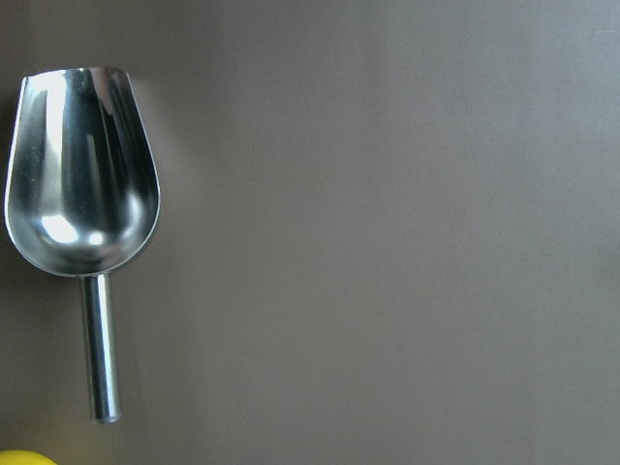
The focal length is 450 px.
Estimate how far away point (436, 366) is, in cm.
36.3
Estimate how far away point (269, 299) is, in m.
0.346
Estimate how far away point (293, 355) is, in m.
0.351
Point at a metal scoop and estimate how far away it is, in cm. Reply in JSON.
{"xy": [81, 184], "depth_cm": 30.8}
